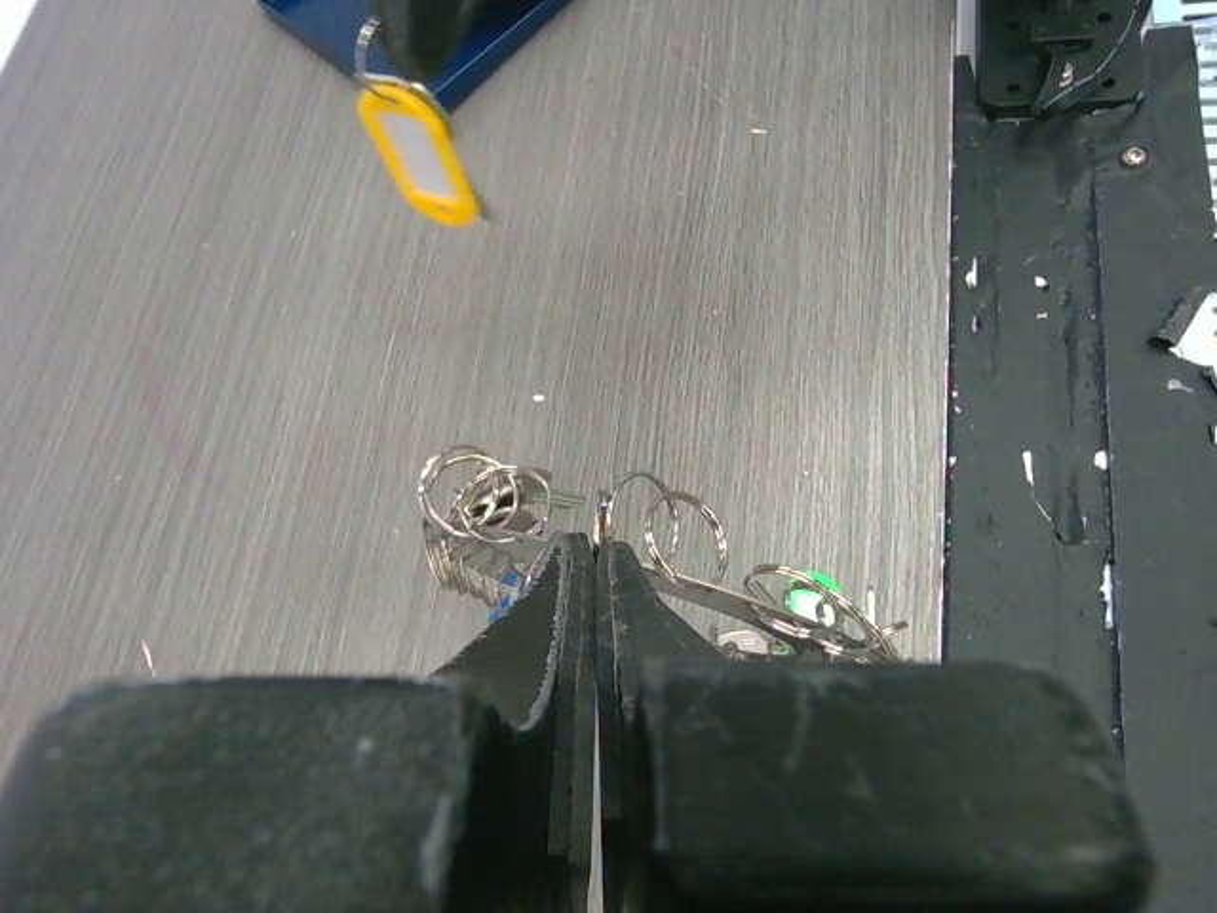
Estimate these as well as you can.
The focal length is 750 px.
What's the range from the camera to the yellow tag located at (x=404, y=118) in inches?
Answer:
7.1
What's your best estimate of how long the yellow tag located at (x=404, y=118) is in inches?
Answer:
1.6
